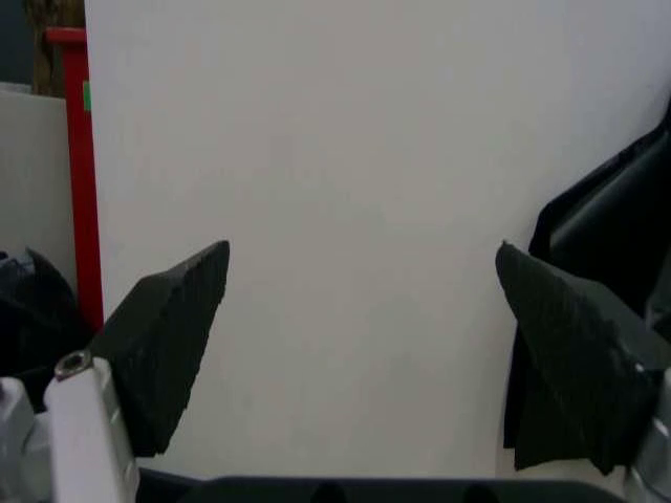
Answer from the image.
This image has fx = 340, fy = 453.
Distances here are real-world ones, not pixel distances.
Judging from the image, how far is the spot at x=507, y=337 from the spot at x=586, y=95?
250 millimetres
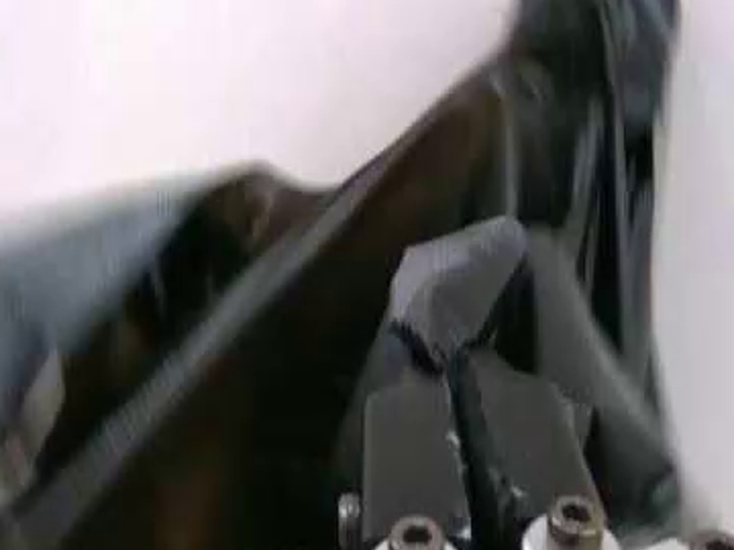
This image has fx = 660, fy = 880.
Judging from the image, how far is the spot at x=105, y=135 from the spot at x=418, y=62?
204 millimetres
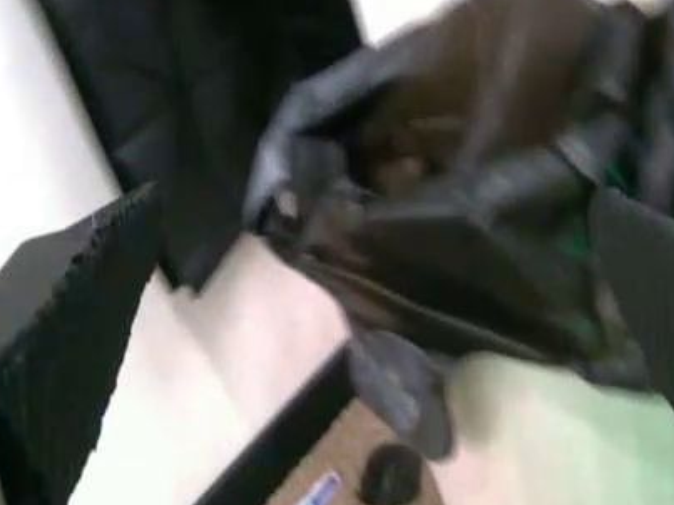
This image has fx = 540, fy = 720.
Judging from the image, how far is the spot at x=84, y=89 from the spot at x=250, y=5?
160 millimetres
